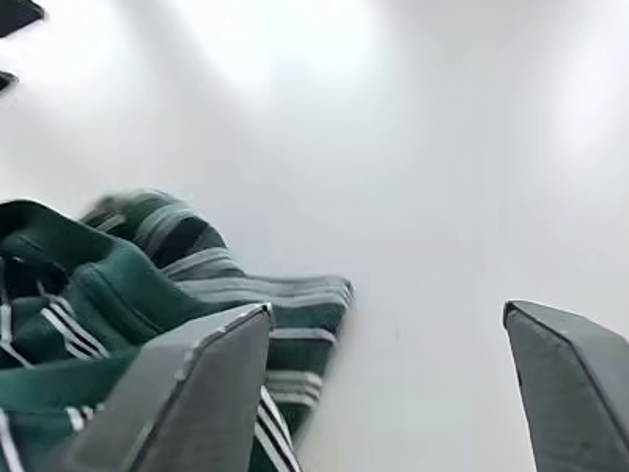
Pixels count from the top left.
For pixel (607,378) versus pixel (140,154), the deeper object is pixel (140,154).
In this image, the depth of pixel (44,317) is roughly nineteen centimetres.
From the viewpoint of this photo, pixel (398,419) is thirteen centimetres away.
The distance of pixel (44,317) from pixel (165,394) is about fifteen centimetres.
